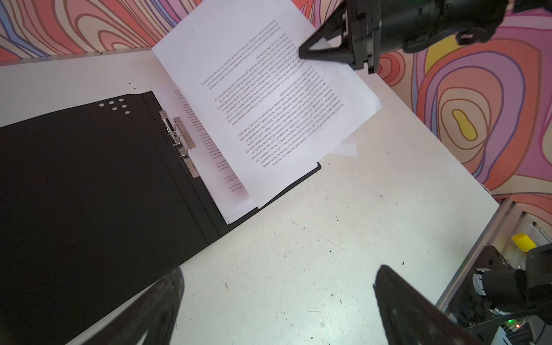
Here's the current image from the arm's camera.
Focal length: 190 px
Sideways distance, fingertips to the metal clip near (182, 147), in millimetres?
left 166

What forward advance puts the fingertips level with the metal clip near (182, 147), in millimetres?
267

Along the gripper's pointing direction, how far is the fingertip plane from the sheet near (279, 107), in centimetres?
21.3

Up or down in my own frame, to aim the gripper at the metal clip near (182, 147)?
down

